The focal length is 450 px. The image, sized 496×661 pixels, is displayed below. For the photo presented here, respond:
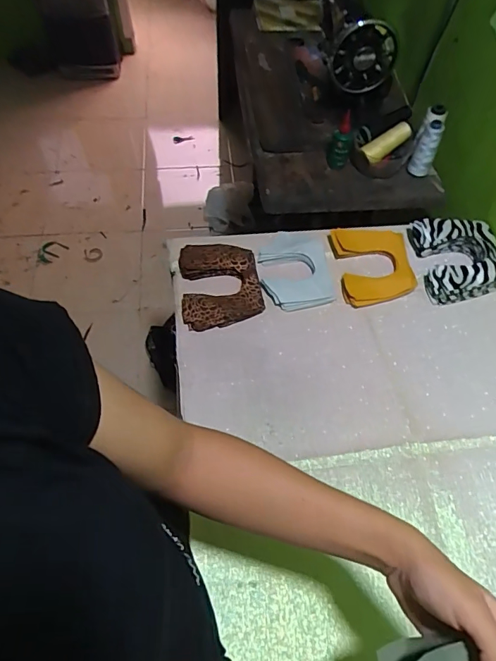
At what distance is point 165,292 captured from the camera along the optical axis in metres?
1.712

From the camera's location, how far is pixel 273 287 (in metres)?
0.773

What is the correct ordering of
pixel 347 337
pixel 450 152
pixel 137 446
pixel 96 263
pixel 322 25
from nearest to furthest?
pixel 137 446 < pixel 347 337 < pixel 450 152 < pixel 322 25 < pixel 96 263

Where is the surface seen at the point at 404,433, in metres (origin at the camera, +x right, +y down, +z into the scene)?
(0.226, 0.148, 0.649)

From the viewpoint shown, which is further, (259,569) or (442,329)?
(442,329)

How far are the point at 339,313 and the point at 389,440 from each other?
22.6cm

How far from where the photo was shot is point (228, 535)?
564 millimetres

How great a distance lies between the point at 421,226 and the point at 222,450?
2.014 ft

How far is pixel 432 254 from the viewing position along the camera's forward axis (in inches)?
33.35

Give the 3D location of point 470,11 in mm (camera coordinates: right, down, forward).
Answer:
(461, -658, 927)

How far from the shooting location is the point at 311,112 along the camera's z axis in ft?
3.543

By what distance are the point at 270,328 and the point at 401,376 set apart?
219 millimetres

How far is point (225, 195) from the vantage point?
1.834m

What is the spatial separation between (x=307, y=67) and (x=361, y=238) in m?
0.624

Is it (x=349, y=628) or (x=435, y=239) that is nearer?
(x=349, y=628)

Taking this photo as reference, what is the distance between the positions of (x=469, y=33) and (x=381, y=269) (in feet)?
1.918

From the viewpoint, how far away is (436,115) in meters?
0.921

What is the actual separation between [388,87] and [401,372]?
699 mm

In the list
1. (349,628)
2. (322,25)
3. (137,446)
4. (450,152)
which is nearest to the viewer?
(137,446)

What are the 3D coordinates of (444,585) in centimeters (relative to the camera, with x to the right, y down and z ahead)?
(13.5, 17.6, 31.0)

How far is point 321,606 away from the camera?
522 mm

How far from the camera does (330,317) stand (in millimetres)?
757

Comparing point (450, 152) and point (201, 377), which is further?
point (450, 152)
